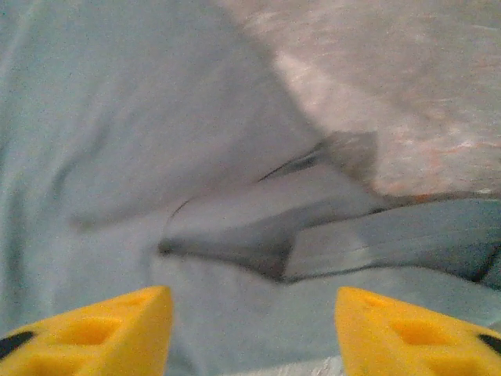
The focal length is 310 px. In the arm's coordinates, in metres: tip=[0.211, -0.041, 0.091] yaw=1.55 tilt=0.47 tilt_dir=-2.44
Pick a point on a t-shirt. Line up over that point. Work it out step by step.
T-shirt: pixel (117, 117)
Where the gripper would land: (292, 246)
Gap right in the picture ≈ -0.114 m
Gap up in the picture ≈ 0.067 m
Picture right, in the arm's axes = (cos(yaw), sin(yaw)) = (cos(1.55), sin(1.55)) = (0.021, 1.000)
Picture up, in the arm's axes = (-sin(yaw), cos(yaw)) = (-1.000, 0.021)
Move = gap right × picture right + gap up × picture up = -0.114 × (0.021, 1.000) + 0.067 × (-1.000, 0.021) = (-0.069, -0.113) m
Target = tip + move = (0.211, -0.041) + (-0.069, -0.113) = (0.142, -0.154) m
Length of the move = √((-0.069)² + (-0.113)²) = 0.132 m
Already lined up (within 0.02 m)? 0.132 ≥ 0.02, so no
